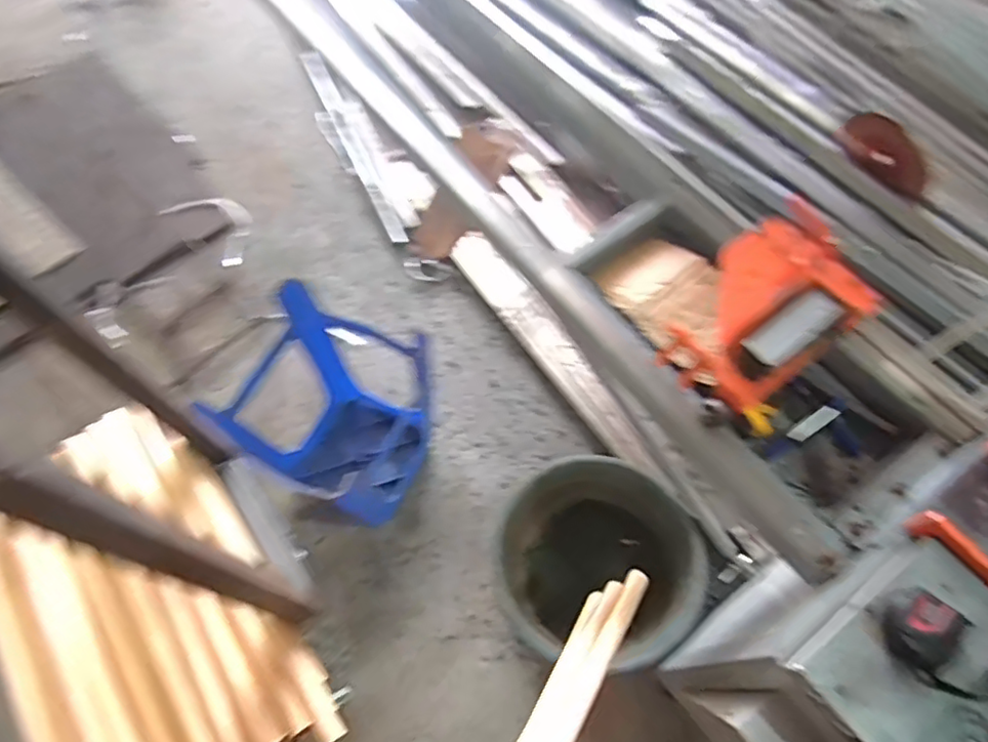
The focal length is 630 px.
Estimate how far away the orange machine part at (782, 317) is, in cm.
80.9
